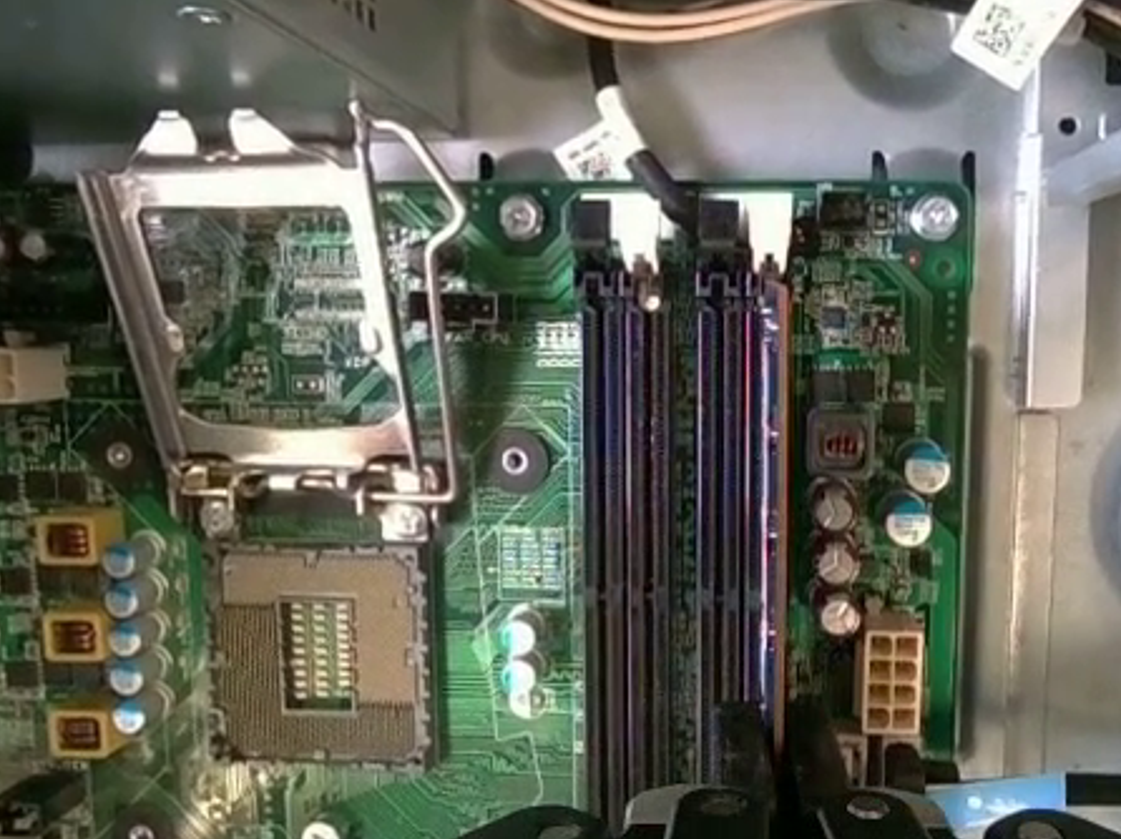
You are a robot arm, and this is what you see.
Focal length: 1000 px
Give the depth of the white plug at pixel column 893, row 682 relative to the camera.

17.0cm

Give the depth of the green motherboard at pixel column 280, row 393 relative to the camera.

18.1cm

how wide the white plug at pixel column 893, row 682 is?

1.1cm

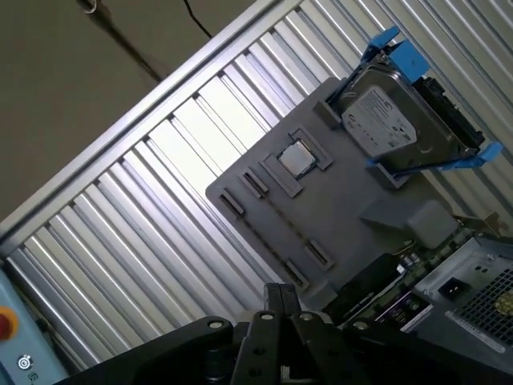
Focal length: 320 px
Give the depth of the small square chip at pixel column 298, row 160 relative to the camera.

36.1cm

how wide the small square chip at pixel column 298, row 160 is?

3.3cm

